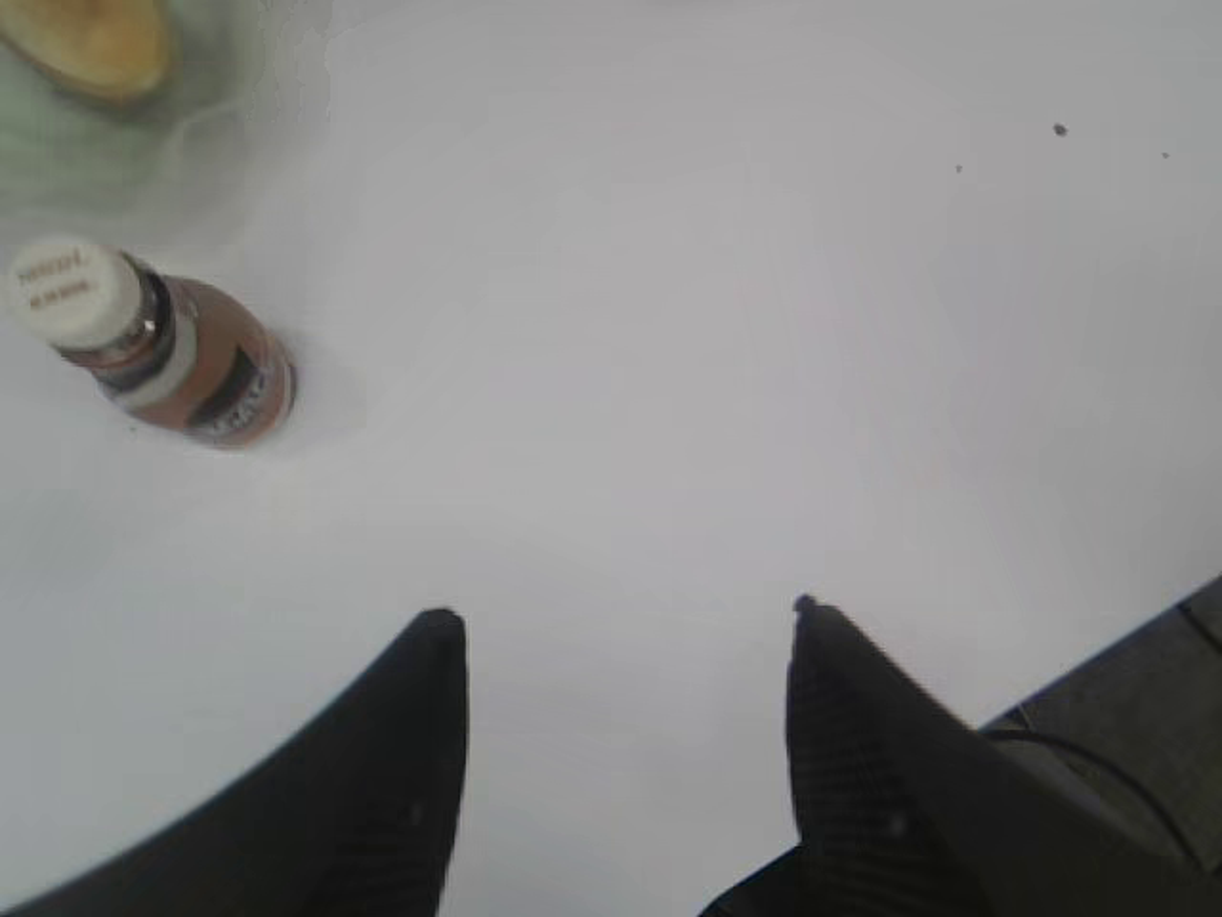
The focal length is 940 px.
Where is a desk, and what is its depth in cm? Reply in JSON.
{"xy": [726, 344], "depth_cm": 45.2}
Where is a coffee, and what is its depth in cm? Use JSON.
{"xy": [163, 344], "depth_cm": 30.2}
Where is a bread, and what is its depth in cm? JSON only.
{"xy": [86, 44], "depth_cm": 38.0}
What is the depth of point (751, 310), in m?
0.455
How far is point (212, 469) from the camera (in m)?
0.420
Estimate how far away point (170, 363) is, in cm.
31.2
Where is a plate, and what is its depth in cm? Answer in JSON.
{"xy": [210, 134], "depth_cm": 44.0}
